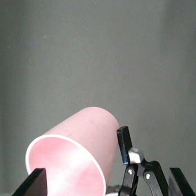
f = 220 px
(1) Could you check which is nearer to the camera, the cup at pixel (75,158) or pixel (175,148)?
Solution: The cup at pixel (75,158)
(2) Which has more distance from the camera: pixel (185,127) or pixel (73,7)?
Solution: Pixel (185,127)
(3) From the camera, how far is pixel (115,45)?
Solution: 0.546 m
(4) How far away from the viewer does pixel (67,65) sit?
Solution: 0.591 m
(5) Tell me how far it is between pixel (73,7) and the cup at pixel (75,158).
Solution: 0.403 m
